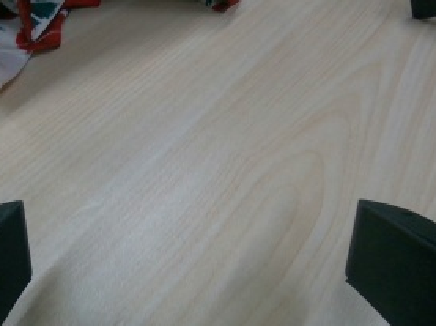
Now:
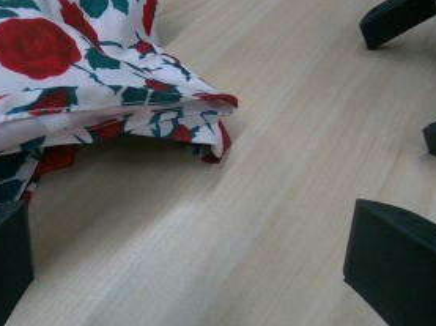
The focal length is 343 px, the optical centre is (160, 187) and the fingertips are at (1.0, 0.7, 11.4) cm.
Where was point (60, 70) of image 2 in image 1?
out of view
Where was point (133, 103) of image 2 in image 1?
out of view
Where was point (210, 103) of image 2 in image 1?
out of view
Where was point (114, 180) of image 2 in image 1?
[135, 17]
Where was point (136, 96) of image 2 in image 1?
out of view
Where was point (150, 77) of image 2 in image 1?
out of view
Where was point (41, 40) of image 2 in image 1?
out of view
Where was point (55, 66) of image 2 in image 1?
out of view
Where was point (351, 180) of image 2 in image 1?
[343, 30]
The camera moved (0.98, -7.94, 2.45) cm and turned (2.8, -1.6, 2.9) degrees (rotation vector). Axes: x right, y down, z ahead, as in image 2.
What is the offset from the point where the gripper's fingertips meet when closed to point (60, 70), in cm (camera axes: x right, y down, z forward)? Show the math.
Match in image 1: out of view, so can't triangulate
Depth by eye: about 13.6 cm
Right of the camera = (x - centre x) * depth / focal length = (60 - 160) * 13.6 / 343 = -4.0 cm
Down from the camera = (y - centre y) * depth / focal length = (70 - 187) * 13.6 / 343 = -4.6 cm
Offset = (right, down, depth) - fingertips = (-4.0, -4.6, 13.6) - (1.0, 0.7, 11.4) = (-5.0, -5.3, 2.2) cm
Between the fingers? no
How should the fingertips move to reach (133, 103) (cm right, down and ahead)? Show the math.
Match in image 1: out of view, so can't triangulate
Depth by eye: about 12.5 cm
Right of the camera = (x - centre x) * depth / focal length = (133 - 160) * 12.5 / 343 = -1.0 cm
Down from the camera = (y - centre y) * depth / focal length = (103 - 187) * 12.5 / 343 = -3.1 cm
Offset = (right, down, depth) - fingertips = (-1.0, -3.1, 12.5) - (1.0, 0.7, 11.4) = (-2.0, -3.8, 1.1) cm
Between the fingers? no
